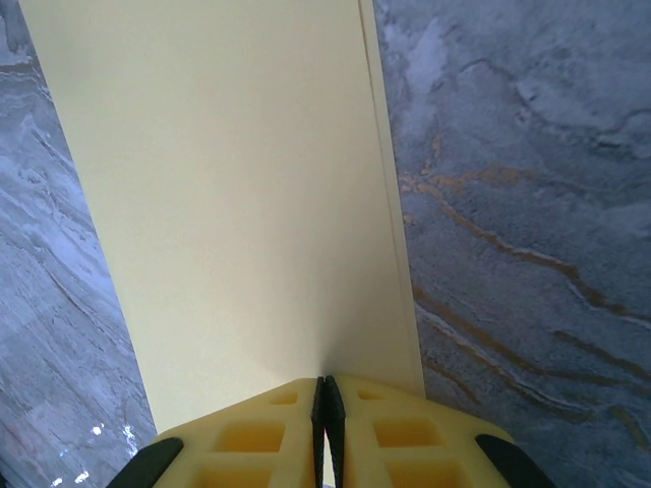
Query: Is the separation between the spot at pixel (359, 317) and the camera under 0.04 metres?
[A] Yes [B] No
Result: [B]
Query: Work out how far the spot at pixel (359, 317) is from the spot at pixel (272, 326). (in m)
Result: 0.025 metres
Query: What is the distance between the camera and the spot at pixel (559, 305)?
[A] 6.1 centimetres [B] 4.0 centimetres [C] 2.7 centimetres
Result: [A]
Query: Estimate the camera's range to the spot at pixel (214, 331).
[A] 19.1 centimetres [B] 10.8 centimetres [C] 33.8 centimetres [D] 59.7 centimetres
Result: [B]
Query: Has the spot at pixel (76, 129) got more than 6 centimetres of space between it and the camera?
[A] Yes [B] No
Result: [A]
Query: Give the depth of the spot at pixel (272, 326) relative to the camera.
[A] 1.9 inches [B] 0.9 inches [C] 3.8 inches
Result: [C]
